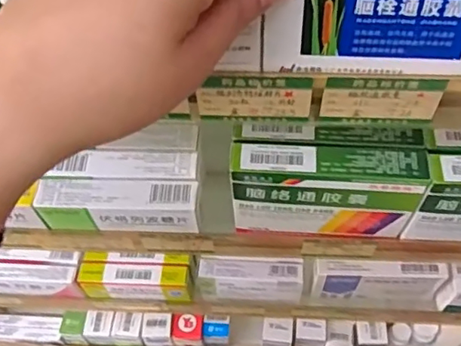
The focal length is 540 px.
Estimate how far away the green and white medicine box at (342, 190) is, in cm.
39.7
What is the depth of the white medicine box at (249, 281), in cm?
58.1
